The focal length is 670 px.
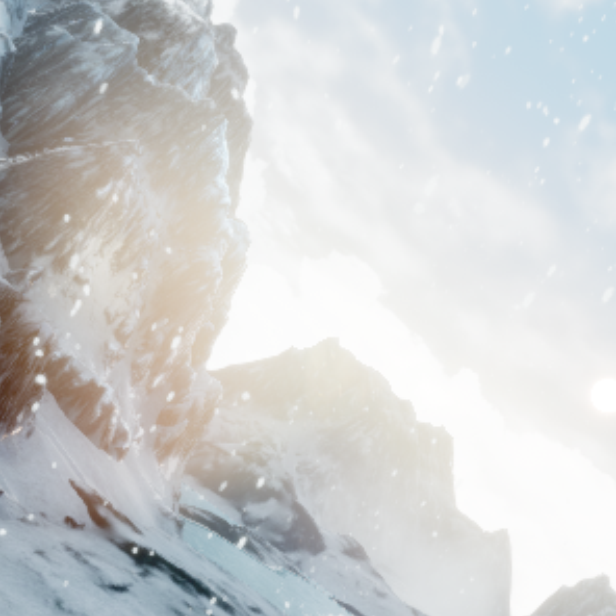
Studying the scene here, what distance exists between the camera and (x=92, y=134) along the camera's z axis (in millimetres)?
27002

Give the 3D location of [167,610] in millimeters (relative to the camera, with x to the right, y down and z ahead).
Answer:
(-2776, 6245, 13735)

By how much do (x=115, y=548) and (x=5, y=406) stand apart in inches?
155

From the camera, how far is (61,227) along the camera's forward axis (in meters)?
23.5

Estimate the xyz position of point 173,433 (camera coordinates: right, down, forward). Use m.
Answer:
(-5.28, 5.34, 28.37)

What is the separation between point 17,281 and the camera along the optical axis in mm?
21291

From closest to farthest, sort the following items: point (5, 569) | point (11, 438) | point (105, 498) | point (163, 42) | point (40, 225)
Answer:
1. point (5, 569)
2. point (11, 438)
3. point (105, 498)
4. point (40, 225)
5. point (163, 42)

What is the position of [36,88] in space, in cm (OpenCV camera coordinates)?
(-909, -743, 2607)

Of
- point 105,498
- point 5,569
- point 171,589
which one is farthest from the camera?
point 105,498

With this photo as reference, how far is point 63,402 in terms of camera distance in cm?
2058

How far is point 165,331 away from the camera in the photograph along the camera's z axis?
27.7m

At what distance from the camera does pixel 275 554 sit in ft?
146

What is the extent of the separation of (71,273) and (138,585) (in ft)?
42.1

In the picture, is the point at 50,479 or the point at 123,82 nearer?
the point at 50,479

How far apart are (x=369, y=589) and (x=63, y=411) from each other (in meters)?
38.5

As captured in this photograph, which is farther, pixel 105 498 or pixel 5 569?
pixel 105 498

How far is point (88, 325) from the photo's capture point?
951 inches

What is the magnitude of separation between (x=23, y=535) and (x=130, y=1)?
26.4m

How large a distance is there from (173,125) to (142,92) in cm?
161

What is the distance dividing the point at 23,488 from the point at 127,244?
12.7m

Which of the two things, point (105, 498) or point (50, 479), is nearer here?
point (50, 479)

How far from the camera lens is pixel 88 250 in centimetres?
2474

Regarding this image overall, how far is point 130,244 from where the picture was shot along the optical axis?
86.3 feet
